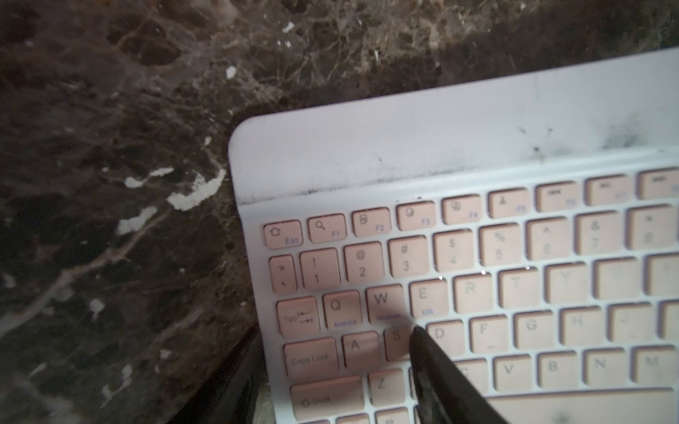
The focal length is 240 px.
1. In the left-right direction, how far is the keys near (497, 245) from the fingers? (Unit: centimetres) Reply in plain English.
Estimate: 6.2 centimetres right.
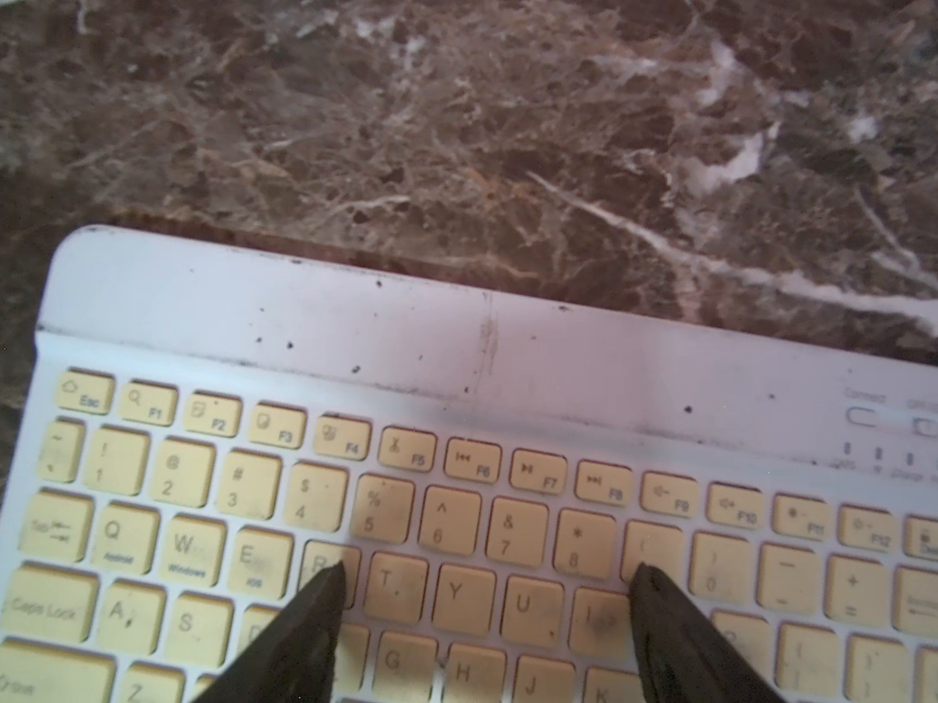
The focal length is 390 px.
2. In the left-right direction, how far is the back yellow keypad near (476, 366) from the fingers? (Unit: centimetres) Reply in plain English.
Estimate: 0.3 centimetres left.
